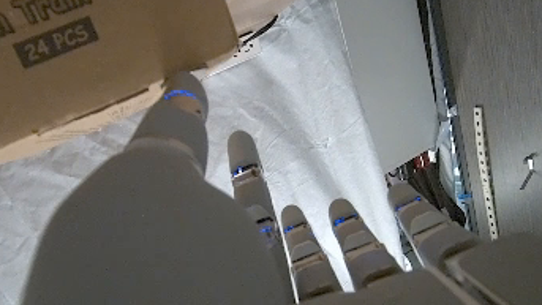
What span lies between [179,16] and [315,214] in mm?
804

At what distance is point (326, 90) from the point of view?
0.925 meters

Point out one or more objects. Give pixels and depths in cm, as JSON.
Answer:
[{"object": "box", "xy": [27, 33], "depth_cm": 13.6}]

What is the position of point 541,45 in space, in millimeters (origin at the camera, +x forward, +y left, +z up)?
(1478, -978, 344)

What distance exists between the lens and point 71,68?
0.142 metres

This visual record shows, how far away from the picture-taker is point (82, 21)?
0.471ft

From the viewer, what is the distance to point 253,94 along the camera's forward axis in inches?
34.35

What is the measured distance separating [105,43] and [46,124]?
0.039m

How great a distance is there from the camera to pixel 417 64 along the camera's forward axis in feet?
6.013

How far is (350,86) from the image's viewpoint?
3.064 feet

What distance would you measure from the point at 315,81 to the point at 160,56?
0.784 m

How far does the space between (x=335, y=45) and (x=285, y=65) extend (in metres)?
0.130

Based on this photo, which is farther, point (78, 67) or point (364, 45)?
point (364, 45)

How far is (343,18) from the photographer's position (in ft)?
5.352

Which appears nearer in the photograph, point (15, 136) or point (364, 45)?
point (15, 136)

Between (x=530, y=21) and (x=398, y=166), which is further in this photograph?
(x=398, y=166)

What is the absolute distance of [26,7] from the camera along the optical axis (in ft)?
0.445

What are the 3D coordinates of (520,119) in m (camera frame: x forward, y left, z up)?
(1.631, -1.030, 0.110)
